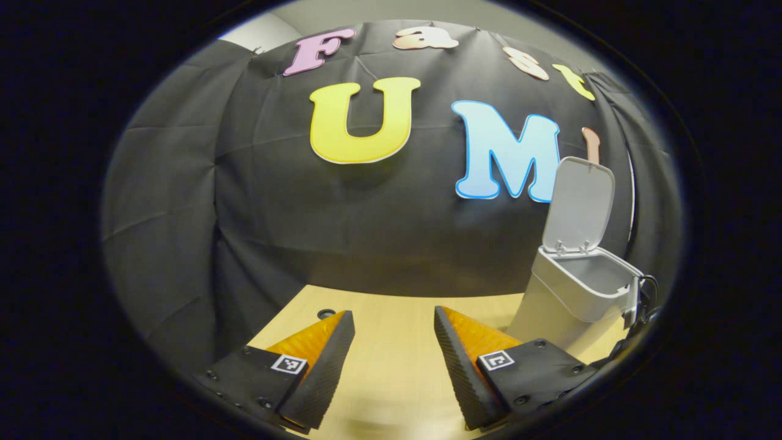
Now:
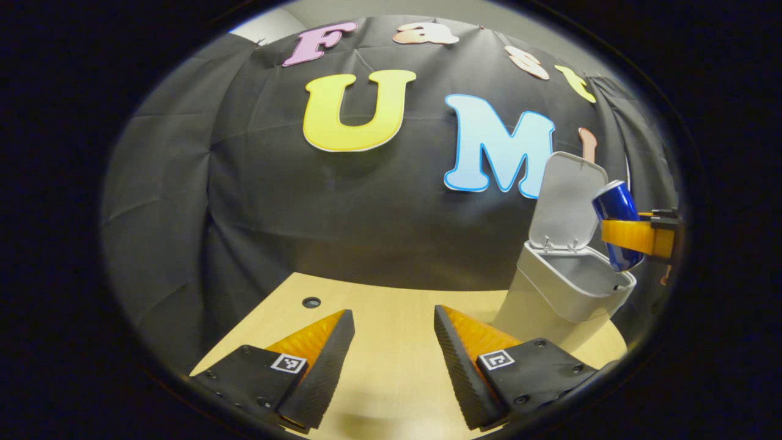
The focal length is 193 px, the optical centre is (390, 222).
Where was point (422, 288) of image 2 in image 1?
[437, 296]
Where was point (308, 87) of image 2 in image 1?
[312, 97]
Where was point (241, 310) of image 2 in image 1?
[252, 322]
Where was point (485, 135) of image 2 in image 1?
[493, 142]
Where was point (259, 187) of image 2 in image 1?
[268, 200]
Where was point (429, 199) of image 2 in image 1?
[441, 208]
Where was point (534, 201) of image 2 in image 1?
[546, 206]
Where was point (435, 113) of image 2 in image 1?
[442, 121]
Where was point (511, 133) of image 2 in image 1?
[518, 138]
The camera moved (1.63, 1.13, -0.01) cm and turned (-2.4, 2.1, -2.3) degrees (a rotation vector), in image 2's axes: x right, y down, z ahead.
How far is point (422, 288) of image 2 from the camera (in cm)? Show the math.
Match in image 1: (437, 296)
Lens distortion: too large to triangulate
Depth by eye ≈ 56.5 cm
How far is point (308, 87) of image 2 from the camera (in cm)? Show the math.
Match in image 1: (312, 97)
Lens distortion: too large to triangulate
Depth by eye ≈ 44.1 cm
